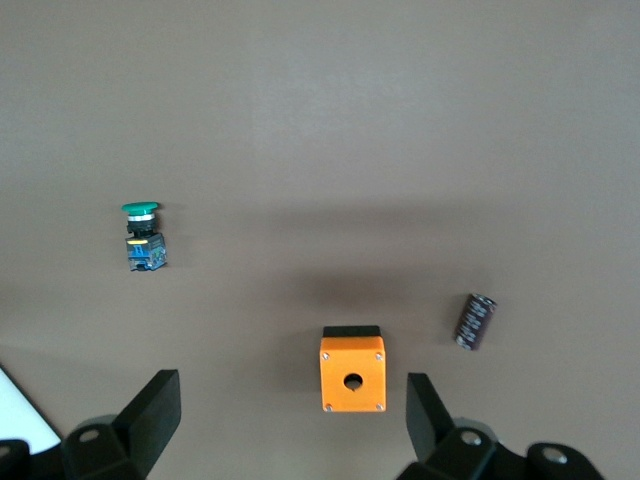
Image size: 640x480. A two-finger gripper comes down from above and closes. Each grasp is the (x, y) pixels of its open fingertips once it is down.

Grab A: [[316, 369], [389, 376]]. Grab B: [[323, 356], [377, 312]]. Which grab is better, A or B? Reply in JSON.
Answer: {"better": "A", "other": "finger_hits_object"}

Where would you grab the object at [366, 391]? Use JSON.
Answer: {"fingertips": [[315, 367], [390, 365]]}

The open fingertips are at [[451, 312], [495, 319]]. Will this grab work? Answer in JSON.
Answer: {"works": true}

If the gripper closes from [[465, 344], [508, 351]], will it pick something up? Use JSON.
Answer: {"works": false, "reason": "finger_hits_object"}

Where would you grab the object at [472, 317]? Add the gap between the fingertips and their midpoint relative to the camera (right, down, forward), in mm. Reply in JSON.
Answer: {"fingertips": [[449, 313], [495, 323]], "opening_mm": 58, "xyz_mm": [181, 93, 468]}

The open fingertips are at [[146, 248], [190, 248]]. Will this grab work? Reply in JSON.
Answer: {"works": false, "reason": "finger_hits_object"}

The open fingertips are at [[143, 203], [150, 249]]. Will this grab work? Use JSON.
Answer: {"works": false, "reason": "finger_hits_object"}

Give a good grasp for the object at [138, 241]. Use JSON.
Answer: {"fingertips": [[128, 234], [168, 234]]}

